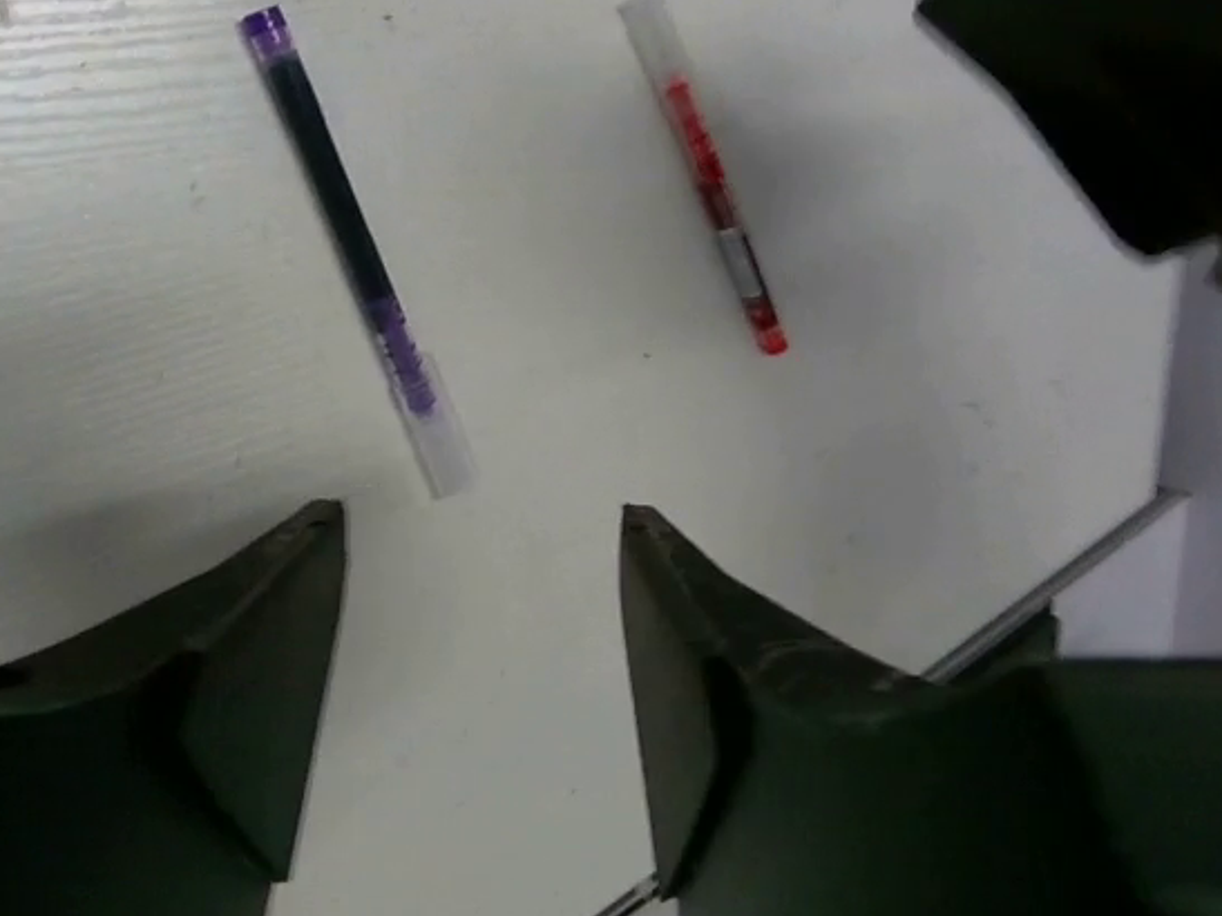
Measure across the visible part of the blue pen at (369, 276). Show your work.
Real span: about 14.2 cm
Opposite edges: (261, 12), (457, 489)
Span in the image = sqrt((457 - 261)^2 + (489 - 12)^2) = 516 px
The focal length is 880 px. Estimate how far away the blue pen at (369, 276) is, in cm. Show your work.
Depth = focal length * real span / span in the image = 880 * 14.2 / 516 = 24.2 cm
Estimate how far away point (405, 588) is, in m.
0.27
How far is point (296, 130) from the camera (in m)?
0.22
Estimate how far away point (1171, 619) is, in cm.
66.3
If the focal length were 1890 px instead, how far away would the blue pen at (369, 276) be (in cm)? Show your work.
Depth = focal length * real span / span in the image = 1890 * 14.2 / 516 = 52.0 cm
